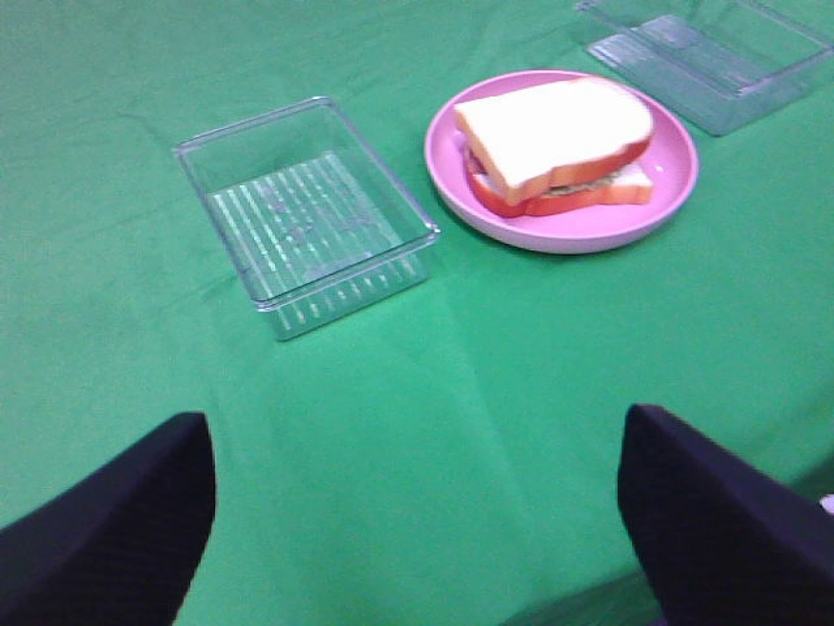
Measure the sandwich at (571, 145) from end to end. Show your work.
Actual size ≈ 14.3 cm
Endpoints: (462, 159), (651, 135)
Size in the image = √((651 − 462)² + (159 − 135)²) = 191 px
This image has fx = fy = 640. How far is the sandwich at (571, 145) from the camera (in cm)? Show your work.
Depth = focal length × actual size ÷ size in the image = 640 × 14.3 ÷ 191 = 47.9 cm
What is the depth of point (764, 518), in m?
0.080
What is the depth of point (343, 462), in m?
0.380
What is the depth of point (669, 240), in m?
0.487
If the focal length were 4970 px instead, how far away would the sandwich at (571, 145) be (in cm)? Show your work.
Depth = focal length × actual size ÷ size in the image = 4970 × 14.3 ÷ 191 = 372.1 cm
